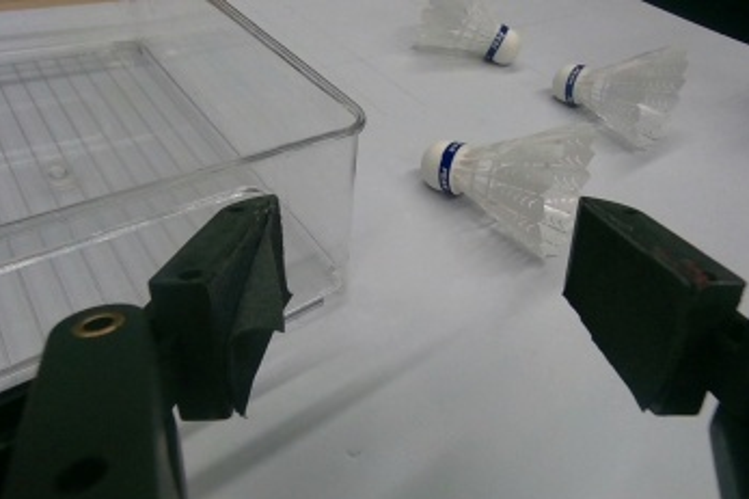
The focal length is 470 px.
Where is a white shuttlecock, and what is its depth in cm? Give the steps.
Location: (627, 91)
Edges: (617, 63), (632, 146)
Apparent span = sqrt((632 - 617)^2 + (146 - 63)^2) = 84 px
Real span: about 5.3 cm
Distance = focal length * real span / apparent span = 470 * 5.3 / 84 = 29.7 cm
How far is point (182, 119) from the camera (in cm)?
25.9
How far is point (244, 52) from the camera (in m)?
0.184
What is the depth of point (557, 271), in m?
0.218
